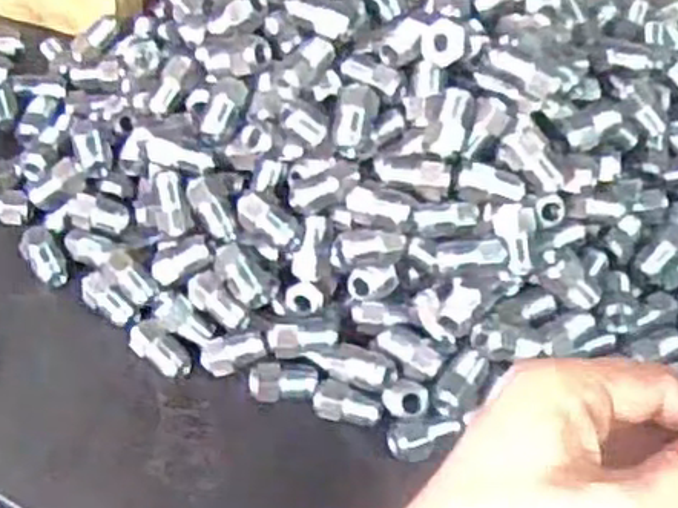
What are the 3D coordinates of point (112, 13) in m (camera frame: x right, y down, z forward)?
(-0.143, -0.151, 0.601)

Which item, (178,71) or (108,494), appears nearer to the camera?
(108,494)

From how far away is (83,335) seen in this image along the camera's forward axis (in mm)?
507

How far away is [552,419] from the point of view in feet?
0.940

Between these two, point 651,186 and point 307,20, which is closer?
point 307,20

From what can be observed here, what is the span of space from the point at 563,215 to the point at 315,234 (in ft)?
0.403

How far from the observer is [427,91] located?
0.497 metres

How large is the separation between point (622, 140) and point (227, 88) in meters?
0.216

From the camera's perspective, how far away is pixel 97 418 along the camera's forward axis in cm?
48.4

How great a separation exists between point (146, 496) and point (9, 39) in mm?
326

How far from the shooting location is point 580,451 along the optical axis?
0.291 metres

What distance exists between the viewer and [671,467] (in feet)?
0.918

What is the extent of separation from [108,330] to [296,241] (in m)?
0.115

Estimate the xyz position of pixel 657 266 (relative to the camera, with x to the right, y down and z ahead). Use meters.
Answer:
(0.164, 0.007, 0.526)

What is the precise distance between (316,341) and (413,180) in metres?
0.091

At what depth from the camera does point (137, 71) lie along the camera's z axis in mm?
536

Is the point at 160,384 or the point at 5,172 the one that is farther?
the point at 5,172

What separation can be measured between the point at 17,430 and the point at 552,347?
27.3 cm

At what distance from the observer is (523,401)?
292mm

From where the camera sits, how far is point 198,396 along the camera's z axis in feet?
1.593

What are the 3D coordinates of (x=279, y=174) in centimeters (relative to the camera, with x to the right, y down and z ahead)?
(-3.1, -4.1, 50.3)
